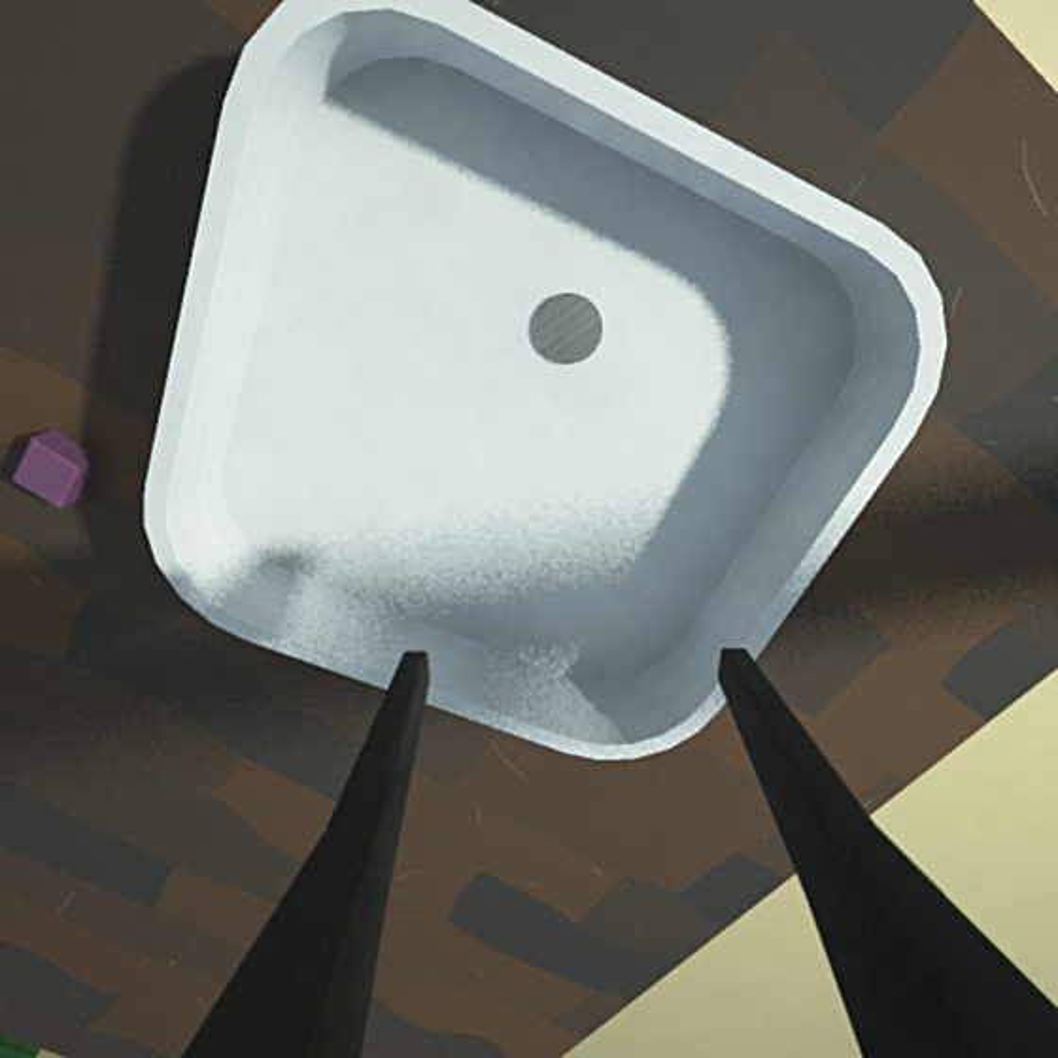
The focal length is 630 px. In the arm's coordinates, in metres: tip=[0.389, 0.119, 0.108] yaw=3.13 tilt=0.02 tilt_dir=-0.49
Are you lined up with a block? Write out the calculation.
Block: pixel (55, 469)
Where the gripper would land: (558, 493)
Offset right in the image ≈ -0.176 m
Offset up in the image ≈ 0.014 m
Image right, in the arm's axes = (cos(yaw), sin(yaw)) = (cos(3.13), sin(3.13)) = (-1.000, 0.012)
Image up, in the arm's axes = (-sin(yaw), cos(yaw)) = (-0.012, -1.000)
Move = offset right × image right + offset up × image up = -0.176 × (-1.000, 0.012) + 0.014 × (-0.012, -1.000) = (0.176, -0.016) m
New position = tip + move = (0.389, 0.119) + (0.176, -0.016) = (0.565, 0.103) m
Distance to move = √(0.176² + (-0.016)²) = 0.177 m
Lined up (within 0.02 m)? 0.177 ≥ 0.02, so no
